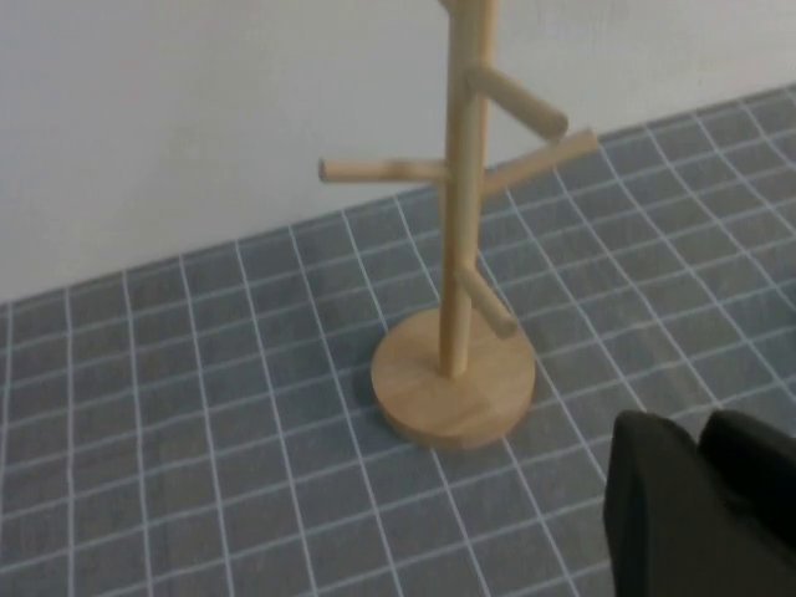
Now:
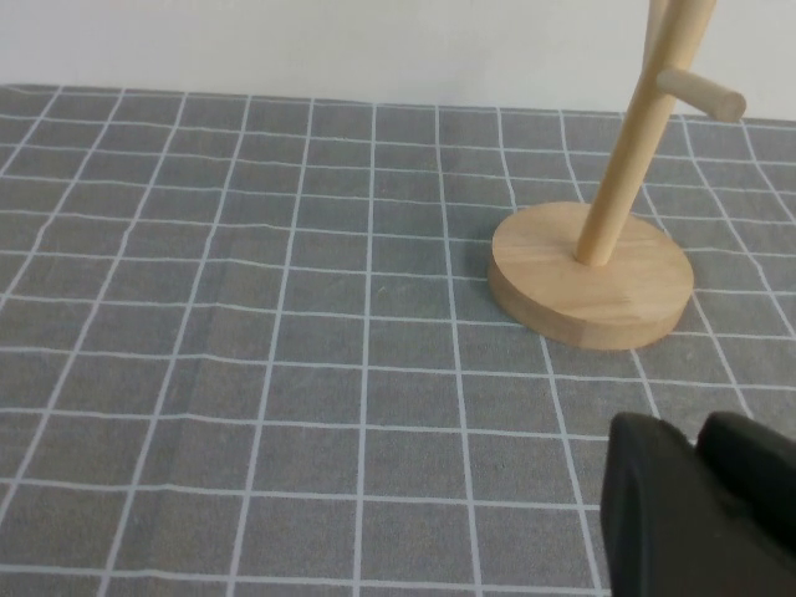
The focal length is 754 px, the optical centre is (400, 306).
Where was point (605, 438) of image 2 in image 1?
[498, 531]
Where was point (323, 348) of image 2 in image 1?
[265, 528]
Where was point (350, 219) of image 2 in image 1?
[250, 382]
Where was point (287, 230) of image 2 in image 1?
[202, 414]
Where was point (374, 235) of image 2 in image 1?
[275, 392]
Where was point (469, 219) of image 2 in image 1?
[348, 345]
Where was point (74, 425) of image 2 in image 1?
out of view
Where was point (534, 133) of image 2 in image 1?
[379, 227]
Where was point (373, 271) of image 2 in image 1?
[284, 432]
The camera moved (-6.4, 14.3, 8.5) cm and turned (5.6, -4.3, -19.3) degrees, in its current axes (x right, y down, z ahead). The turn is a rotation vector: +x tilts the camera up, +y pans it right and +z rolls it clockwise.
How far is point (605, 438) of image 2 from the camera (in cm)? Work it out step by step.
Match in image 1: (498, 531)
Lens distortion: small
Without the rotation = (498, 531) rotated by (-5.6, 4.3, 19.3) degrees = (463, 646)
Disparity in y = 646 - 438 = 208 px
Pixels from centre = 646 - 306 = 340 px
Depth = (focal length * move down - pixels from centre * move ahead) / disparity = (754 * 14.3 - 340 * 8.5) / 208 = (10782.2 - 2890) / 208 = 7892.2 / 208 = 37.9 cm
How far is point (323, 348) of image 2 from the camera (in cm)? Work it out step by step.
Match in image 1: (265, 528)
Lens distortion: small
Without the rotation = (265, 528) rotated by (-5.6, 4.3, 19.3) degrees = (240, 556)
Disparity in y = 556 - 348 = 208 px
Pixels from centre = 556 - 306 = 250 px
Depth = (focal length * move down - pixels from centre * move ahead) / disparity = (754 * 14.3 - 250 * 8.5) / 208 = (10782.2 - 2125) / 208 = 8657.2 / 208 = 41.6 cm
